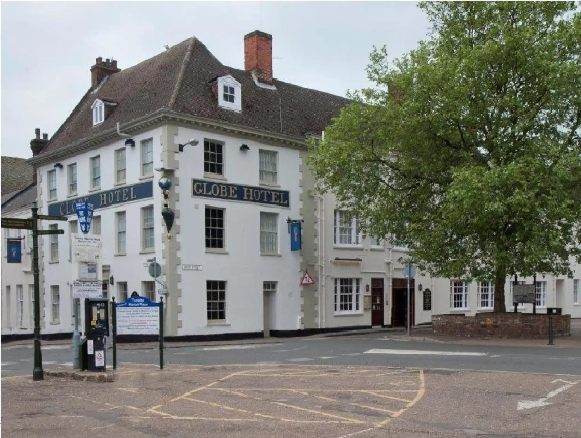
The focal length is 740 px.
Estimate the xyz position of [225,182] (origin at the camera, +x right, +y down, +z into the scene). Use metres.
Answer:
(-2.63, -1.49, 29.66)

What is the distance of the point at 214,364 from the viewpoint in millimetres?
18750

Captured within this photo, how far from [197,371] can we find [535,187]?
41.6 feet

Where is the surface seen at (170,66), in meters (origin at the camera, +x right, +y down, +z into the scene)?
(-5.21, -6.66, 32.03)

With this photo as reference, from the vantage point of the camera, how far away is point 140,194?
29.6 metres

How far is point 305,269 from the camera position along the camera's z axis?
1270 inches

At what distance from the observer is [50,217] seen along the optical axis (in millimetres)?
16703

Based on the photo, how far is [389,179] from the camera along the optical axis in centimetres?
2798

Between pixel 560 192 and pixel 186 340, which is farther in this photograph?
pixel 186 340

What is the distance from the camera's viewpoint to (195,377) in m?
15.5

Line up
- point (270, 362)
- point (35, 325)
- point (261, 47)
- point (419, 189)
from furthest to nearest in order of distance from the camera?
point (261, 47)
point (419, 189)
point (270, 362)
point (35, 325)

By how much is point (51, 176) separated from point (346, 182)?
15674mm

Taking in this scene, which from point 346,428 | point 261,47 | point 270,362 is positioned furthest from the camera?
point 261,47

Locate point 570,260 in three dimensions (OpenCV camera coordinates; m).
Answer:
(18.12, 2.70, 47.50)

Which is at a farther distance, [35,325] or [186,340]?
[186,340]

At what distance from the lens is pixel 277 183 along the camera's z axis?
3158cm

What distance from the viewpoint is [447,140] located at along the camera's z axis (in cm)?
2592

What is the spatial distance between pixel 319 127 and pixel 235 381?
833 inches

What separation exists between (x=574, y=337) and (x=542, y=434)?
735 inches

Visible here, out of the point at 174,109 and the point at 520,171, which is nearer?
the point at 520,171

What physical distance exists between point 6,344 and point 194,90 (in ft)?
51.8

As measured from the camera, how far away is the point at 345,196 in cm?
2852

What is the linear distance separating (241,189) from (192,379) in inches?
621
